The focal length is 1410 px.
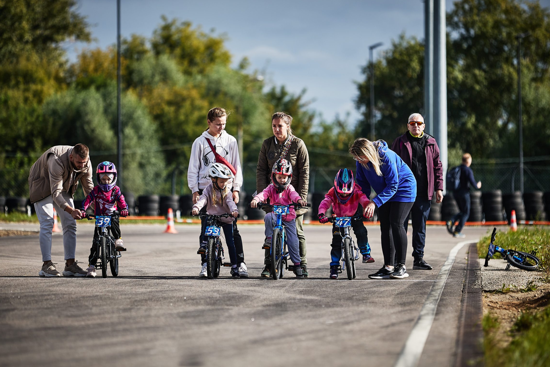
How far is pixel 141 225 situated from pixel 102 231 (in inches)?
1157

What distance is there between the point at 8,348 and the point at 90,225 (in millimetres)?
35104

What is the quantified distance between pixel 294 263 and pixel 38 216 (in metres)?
3.25

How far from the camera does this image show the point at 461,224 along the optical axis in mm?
32519

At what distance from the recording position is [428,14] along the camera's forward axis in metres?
36.6

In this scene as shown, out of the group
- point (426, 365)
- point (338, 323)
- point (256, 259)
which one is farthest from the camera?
point (256, 259)

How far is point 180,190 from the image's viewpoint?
71329mm

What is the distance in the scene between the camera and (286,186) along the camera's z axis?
16.6 metres

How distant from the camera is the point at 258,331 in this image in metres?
10.4

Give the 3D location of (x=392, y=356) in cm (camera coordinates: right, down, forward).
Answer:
(74, 109, 886)

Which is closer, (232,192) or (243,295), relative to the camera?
(243,295)

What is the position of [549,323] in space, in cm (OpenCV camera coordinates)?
(197, 100, 1012)

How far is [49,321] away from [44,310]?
3.06 ft

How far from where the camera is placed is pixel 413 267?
19.0m

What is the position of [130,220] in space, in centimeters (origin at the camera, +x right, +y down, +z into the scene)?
(-497, 128, 4864)

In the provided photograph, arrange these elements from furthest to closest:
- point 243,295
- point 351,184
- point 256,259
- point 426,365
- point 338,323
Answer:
point 256,259, point 351,184, point 243,295, point 338,323, point 426,365

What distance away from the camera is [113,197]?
54.8 ft

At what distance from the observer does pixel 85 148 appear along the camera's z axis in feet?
55.2

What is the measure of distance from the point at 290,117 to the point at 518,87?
63.2 meters

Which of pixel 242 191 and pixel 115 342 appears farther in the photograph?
pixel 242 191

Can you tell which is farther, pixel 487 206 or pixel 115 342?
pixel 487 206

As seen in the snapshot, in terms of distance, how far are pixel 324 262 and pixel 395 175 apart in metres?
4.68

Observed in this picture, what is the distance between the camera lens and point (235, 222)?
1646 cm
